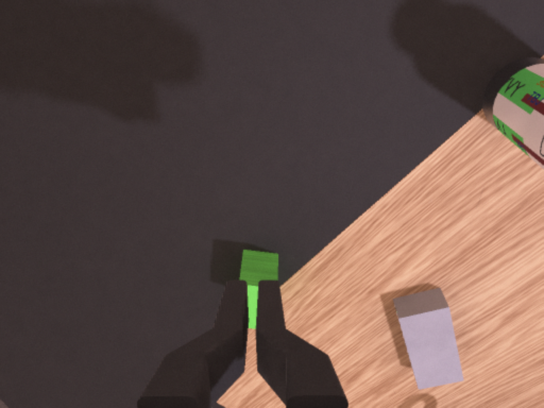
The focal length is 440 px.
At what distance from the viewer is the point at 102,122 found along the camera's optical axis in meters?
0.269

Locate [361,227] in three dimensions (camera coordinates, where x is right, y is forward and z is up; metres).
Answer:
(0.061, 0.302, -0.016)

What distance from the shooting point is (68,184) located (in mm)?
290

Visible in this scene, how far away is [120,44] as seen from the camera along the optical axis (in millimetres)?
245

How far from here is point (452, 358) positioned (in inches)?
13.18

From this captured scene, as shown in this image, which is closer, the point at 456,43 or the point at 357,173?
the point at 456,43

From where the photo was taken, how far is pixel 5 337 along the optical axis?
0.364 metres

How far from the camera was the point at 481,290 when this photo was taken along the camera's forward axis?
0.328m

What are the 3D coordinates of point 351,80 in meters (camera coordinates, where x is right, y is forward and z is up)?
(0.045, 0.253, 0.070)

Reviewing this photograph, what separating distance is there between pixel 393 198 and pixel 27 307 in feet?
0.948

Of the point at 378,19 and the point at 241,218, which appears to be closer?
the point at 378,19

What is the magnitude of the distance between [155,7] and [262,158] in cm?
10.3

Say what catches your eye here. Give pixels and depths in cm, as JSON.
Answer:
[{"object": "block", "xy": [429, 338], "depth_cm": 32.5}]

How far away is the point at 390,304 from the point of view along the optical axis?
13.24 inches

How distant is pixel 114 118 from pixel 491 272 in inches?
10.89

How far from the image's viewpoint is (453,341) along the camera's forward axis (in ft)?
1.069

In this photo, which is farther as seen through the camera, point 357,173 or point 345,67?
point 357,173

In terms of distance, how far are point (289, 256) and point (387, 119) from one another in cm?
11.6
